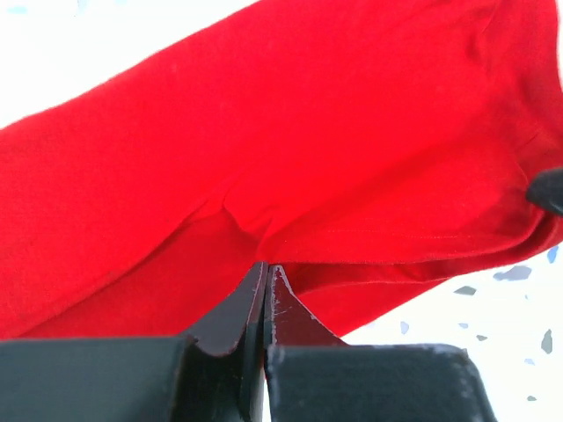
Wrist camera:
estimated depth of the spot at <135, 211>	7.7 inches
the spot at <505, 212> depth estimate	7.9 inches
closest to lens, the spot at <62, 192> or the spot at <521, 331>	the spot at <62, 192>
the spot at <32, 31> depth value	7.4 inches
